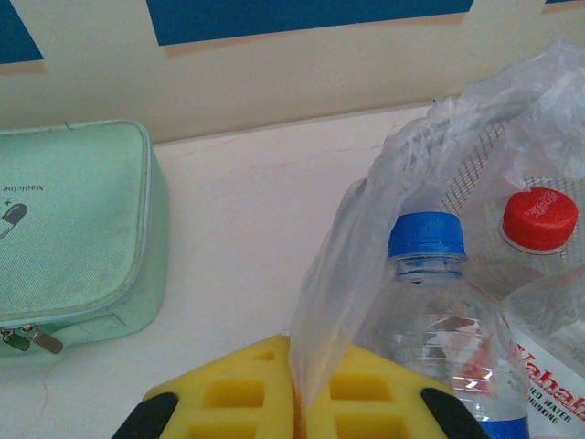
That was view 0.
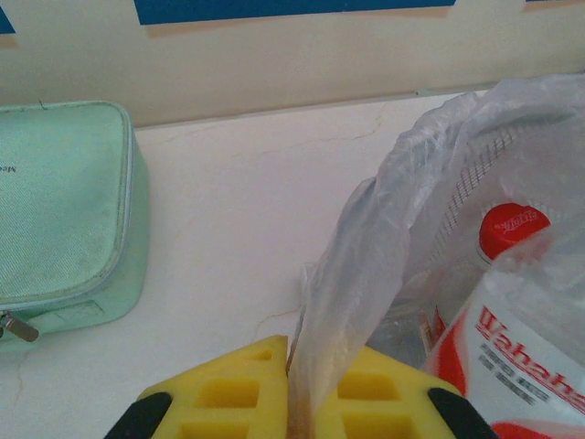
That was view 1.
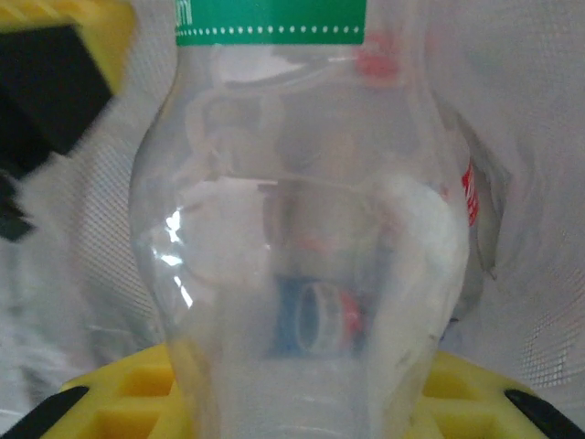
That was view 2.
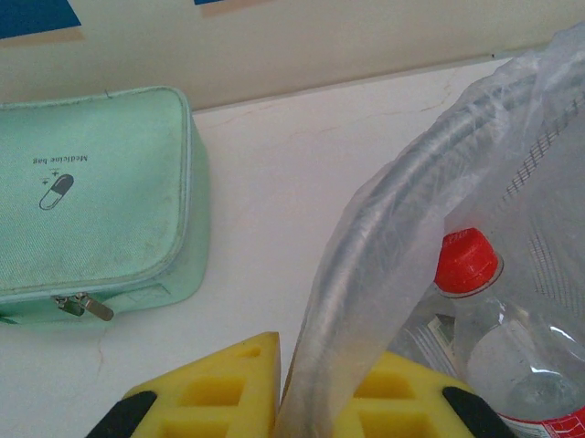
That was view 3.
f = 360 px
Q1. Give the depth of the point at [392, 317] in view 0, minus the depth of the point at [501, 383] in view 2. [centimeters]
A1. 7.3

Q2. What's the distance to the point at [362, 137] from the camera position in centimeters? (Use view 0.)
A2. 52.7

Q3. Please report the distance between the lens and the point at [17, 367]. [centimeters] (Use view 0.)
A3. 33.9

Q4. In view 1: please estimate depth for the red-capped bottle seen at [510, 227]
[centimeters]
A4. 16.9

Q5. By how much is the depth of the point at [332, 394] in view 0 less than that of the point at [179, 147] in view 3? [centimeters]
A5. 27.9

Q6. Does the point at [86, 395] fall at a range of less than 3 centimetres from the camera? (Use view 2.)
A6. No.

